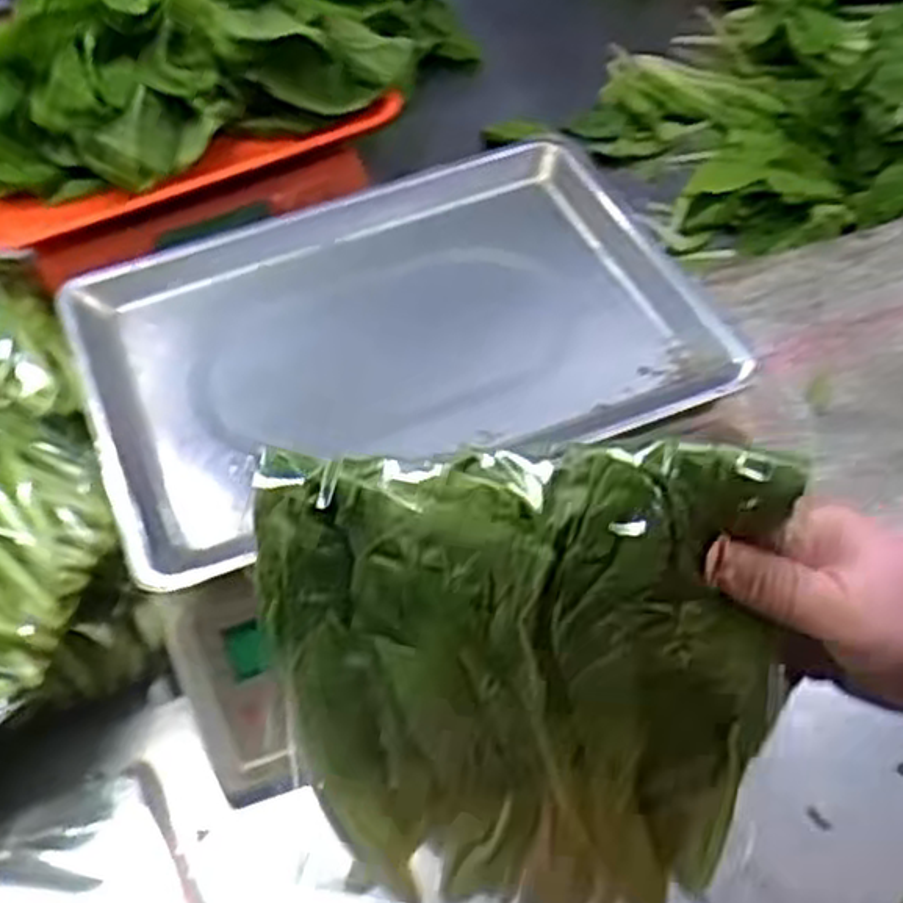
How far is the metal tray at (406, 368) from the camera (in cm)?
65.0
